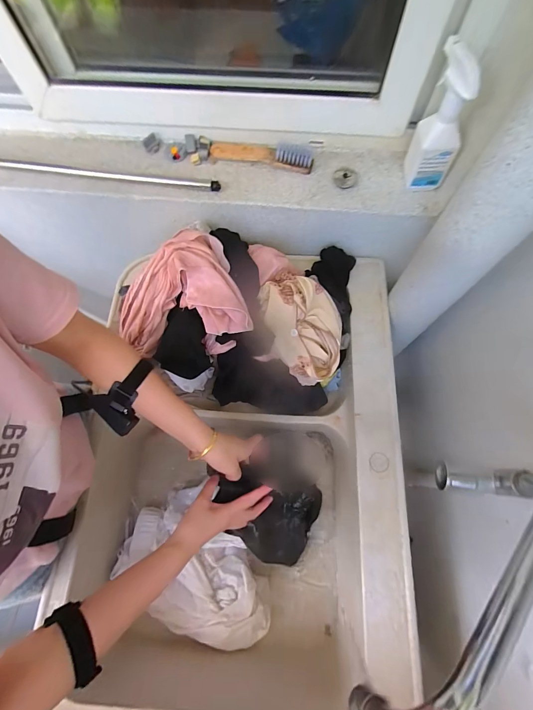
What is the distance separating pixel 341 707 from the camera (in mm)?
476

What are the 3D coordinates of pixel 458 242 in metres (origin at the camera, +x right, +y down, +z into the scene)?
(0.267, -0.157, 0.439)

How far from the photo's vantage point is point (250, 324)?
527 mm

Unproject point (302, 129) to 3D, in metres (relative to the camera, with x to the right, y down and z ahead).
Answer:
(0.068, -0.424, 0.591)

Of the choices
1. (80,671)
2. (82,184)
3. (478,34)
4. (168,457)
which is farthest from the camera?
(168,457)

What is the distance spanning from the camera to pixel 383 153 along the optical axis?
615mm

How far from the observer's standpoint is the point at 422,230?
637 millimetres

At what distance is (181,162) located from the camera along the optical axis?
2.048 feet

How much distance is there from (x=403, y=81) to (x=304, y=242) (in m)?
0.298

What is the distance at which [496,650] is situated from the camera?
6.90 inches

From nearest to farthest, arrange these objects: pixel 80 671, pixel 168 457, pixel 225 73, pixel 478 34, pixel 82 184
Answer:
pixel 80 671
pixel 478 34
pixel 225 73
pixel 82 184
pixel 168 457

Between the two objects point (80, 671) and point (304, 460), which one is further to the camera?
point (304, 460)

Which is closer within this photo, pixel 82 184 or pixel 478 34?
pixel 478 34

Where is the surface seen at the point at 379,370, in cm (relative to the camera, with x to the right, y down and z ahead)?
(22.4, 3.0, 62.3)

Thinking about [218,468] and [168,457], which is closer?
[218,468]

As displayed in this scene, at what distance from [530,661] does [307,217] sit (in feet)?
2.412

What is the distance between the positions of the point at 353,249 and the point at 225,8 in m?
1.444

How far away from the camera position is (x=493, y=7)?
0.439m

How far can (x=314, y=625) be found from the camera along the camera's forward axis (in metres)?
0.637

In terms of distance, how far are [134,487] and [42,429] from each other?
44.8cm

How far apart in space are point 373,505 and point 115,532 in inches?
20.68

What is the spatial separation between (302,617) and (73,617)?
482 mm

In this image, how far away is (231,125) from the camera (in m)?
0.594
